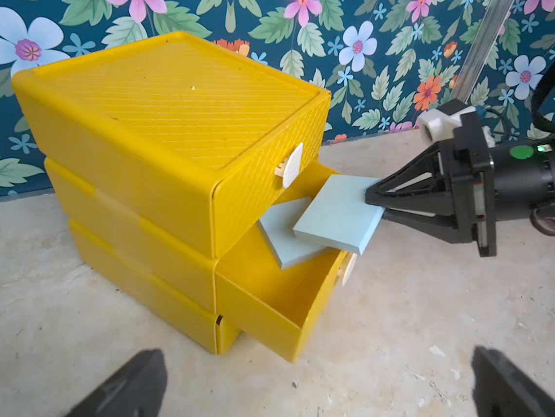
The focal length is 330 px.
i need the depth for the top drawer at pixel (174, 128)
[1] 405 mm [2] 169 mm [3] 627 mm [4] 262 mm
4
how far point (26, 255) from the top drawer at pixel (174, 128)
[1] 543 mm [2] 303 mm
2
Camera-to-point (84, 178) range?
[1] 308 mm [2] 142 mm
1
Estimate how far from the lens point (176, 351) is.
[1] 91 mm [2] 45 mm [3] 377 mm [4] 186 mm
3
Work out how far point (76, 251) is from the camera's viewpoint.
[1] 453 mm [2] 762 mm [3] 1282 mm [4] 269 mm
1
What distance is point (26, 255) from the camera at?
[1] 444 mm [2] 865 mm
1
